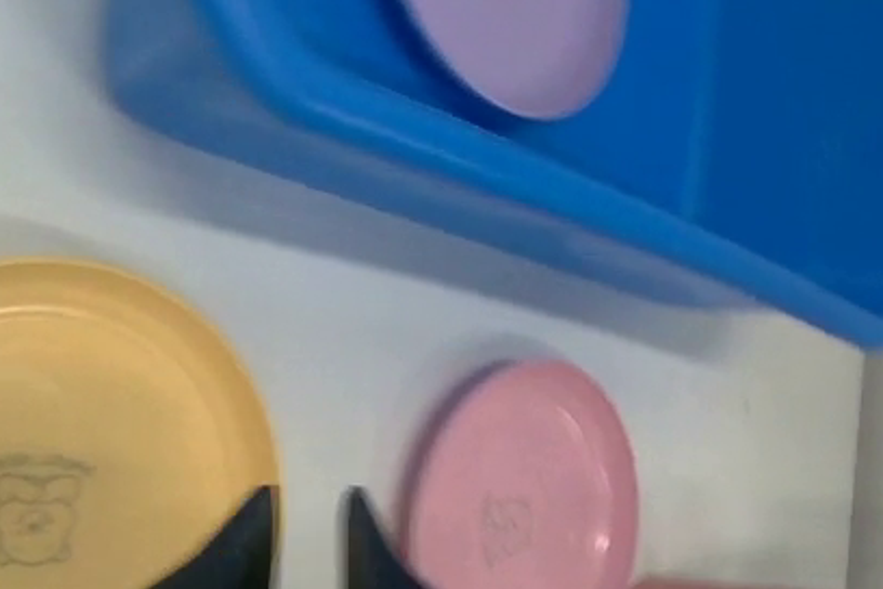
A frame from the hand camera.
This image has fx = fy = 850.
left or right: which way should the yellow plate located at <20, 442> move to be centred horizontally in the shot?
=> right
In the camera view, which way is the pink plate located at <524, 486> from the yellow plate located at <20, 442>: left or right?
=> right
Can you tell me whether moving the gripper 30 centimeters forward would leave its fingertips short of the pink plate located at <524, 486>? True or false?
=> false
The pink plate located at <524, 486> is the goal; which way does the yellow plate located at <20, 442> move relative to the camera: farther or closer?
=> farther
